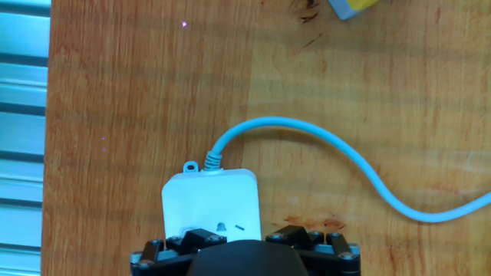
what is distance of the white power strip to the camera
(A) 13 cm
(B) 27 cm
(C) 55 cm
B
